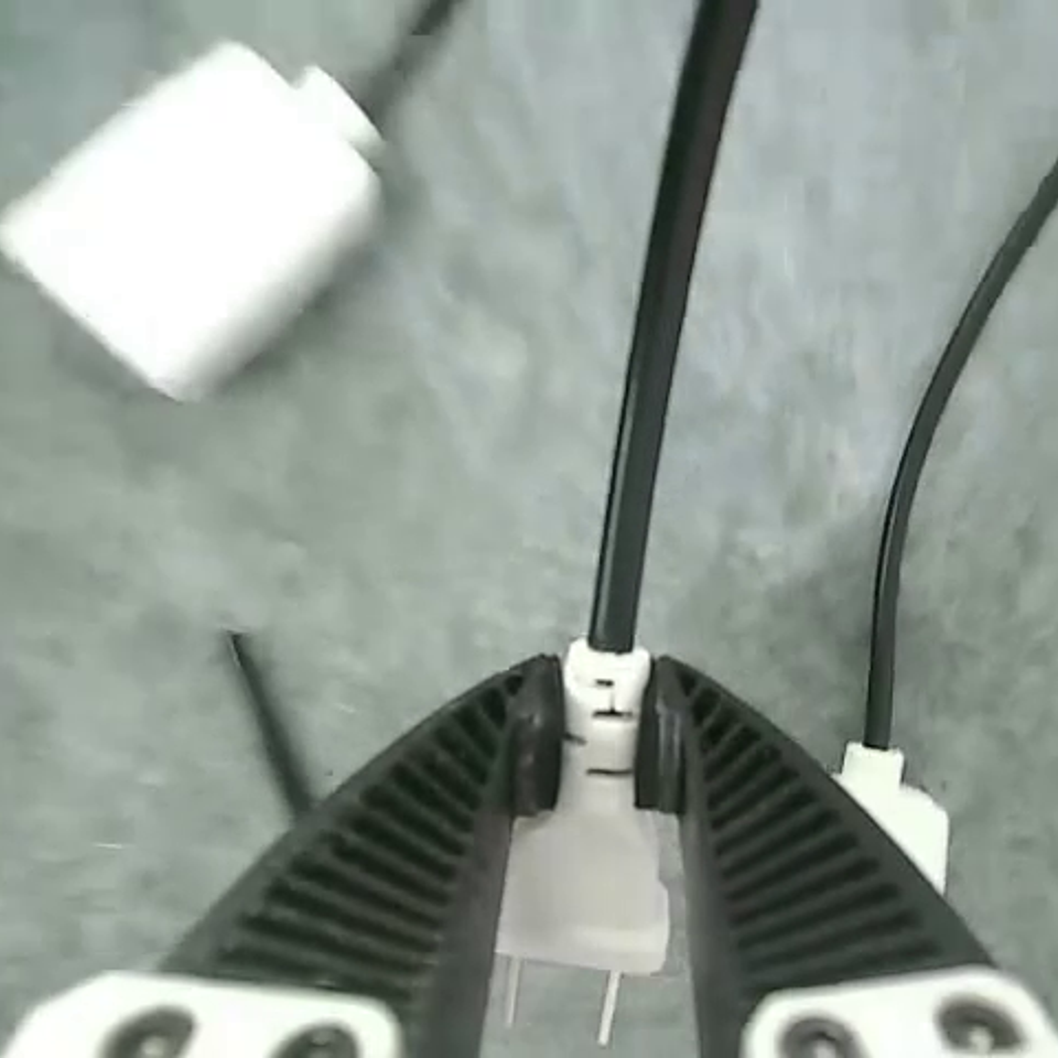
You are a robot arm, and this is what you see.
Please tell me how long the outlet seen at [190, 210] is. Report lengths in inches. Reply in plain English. Roughly 2.5 inches at its longest.
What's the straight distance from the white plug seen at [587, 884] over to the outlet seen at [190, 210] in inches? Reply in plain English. approx 5.1 inches
